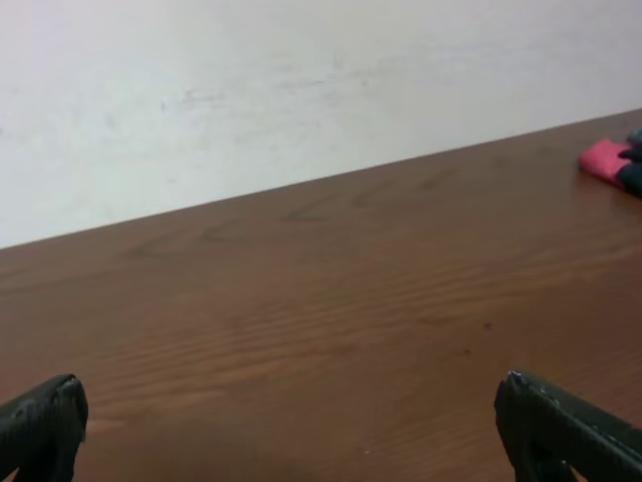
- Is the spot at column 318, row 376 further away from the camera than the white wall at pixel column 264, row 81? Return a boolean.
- false
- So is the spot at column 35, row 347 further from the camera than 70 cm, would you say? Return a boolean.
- false
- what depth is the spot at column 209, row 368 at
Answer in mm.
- 336 mm
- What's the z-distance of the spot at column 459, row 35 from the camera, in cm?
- 64.2 cm
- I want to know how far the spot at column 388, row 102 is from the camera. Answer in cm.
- 64.6 cm
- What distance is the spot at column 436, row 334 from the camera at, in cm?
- 35.6 cm
